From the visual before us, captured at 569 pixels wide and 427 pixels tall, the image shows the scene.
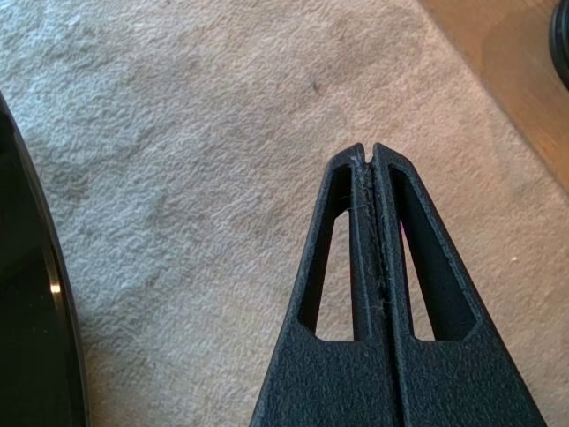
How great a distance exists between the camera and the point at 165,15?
77.6cm

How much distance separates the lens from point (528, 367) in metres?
0.662

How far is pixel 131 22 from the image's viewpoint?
777 millimetres

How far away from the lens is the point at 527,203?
2.294 feet

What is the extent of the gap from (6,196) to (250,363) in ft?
1.478

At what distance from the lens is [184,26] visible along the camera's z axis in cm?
77.1

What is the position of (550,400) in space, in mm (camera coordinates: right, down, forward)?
(309, 217, 653)

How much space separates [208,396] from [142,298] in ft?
0.458

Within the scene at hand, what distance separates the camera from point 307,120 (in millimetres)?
736

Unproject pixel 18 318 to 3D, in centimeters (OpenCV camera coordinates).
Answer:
(-12.2, 4.8, 27.1)

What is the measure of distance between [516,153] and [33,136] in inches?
24.20

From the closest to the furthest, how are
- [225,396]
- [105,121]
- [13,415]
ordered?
1. [13,415]
2. [225,396]
3. [105,121]

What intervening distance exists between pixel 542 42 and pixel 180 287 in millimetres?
569

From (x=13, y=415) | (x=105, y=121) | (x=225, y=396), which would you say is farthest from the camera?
(x=105, y=121)

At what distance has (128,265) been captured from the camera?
0.711 metres

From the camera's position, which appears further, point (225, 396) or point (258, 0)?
point (258, 0)

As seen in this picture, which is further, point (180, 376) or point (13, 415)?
point (180, 376)

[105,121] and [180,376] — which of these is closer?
[180,376]

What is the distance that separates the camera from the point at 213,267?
27.77 inches

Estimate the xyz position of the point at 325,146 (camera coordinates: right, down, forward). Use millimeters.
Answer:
(51, -83, 723)

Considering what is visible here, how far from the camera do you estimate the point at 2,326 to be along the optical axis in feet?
0.893

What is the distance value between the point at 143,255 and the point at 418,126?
379 mm

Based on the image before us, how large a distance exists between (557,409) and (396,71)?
456mm
